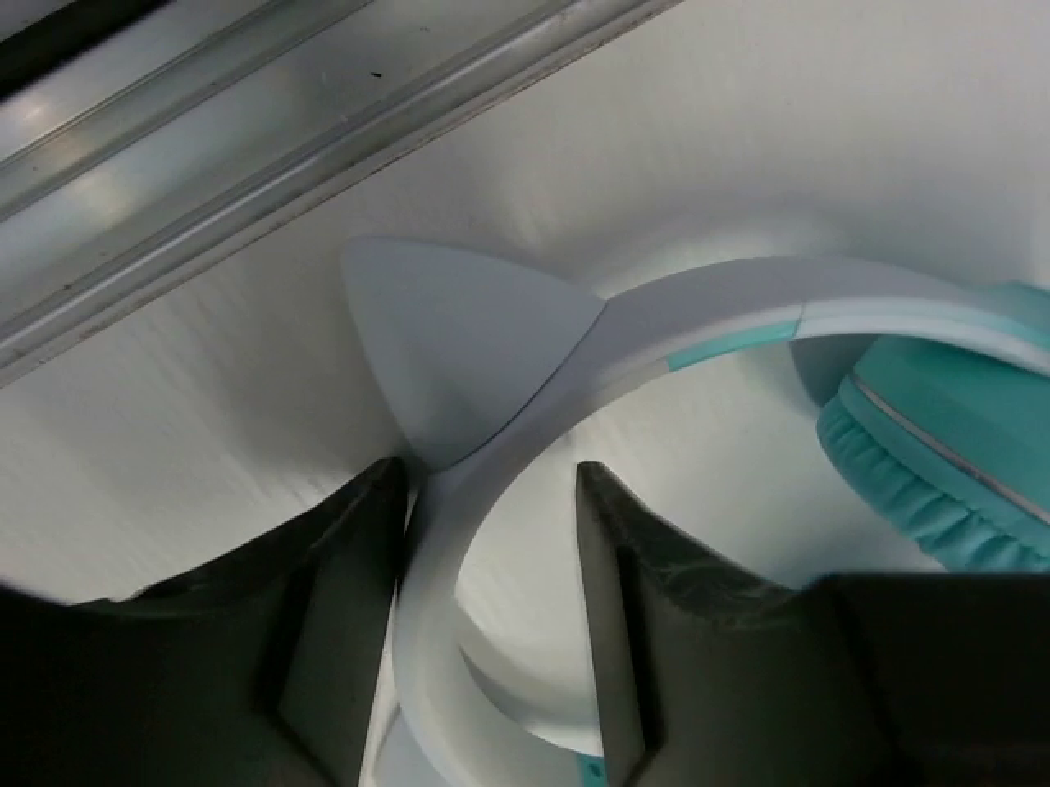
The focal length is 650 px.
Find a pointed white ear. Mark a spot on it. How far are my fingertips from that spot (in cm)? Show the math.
Where the fingertips would meet: pixel (489, 472), depth: about 14.9 cm
Pointed white ear: pixel (465, 332), depth: about 12.4 cm
Ahead = object depth - fingertip depth = 12.4 - 14.9 = -2.5 cm
Right of the fingertips: about -0.4 cm
Down from the fingertips: about -3.0 cm
Straight-line distance = sqrt(ahead^2 + right^2 + down^2) = sqrt((-2.5)^2 + (-0.4)^2 + (-3.0)^2) = 3.9 cm
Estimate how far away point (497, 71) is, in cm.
11.8
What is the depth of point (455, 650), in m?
0.164
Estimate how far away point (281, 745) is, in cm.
7.4
